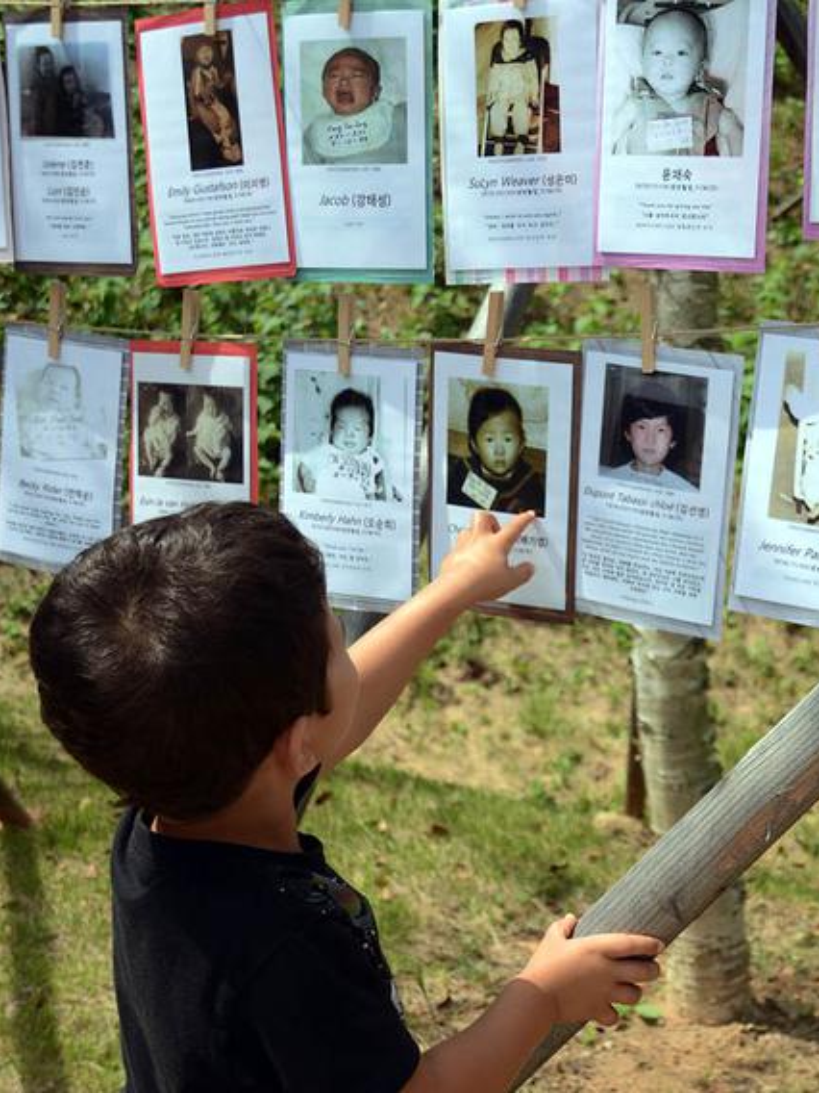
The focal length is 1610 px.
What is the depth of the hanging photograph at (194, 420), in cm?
283.6
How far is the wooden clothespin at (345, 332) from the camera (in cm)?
268.4
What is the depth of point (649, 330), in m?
2.480
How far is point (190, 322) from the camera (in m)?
2.795
